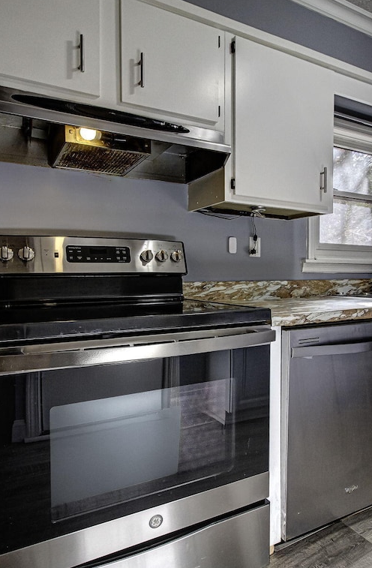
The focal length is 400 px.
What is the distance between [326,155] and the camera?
211 cm

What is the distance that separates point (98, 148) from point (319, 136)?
1.14 m

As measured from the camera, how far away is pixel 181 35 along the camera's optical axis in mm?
1683

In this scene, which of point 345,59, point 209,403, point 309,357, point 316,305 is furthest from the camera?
point 345,59

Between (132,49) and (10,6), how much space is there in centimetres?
42

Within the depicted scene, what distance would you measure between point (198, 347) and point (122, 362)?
0.25 m

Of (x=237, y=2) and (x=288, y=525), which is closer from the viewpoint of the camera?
(x=288, y=525)

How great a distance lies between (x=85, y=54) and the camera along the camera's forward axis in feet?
4.82

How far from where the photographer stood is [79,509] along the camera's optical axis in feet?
3.57

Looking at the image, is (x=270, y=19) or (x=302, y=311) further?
(x=270, y=19)

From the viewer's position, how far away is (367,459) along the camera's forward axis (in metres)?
1.73

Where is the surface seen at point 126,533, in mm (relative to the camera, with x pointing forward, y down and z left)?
(1147, 736, 176)

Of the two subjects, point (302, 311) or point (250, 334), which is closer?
point (250, 334)

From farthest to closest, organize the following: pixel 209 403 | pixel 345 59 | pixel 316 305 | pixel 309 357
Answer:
pixel 345 59
pixel 316 305
pixel 309 357
pixel 209 403

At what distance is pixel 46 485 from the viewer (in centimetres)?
105

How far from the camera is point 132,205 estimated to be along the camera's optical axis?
6.23 feet

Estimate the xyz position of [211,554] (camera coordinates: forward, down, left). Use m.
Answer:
(1.28, 0.90, -0.08)

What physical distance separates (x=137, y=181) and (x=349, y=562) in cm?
181

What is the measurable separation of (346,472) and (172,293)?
106 cm

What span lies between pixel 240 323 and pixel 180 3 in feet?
4.36

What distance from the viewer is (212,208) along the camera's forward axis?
2034mm

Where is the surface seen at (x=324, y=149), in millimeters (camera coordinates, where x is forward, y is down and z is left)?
(2098, -677, -703)

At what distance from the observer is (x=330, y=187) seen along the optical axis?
2.11m
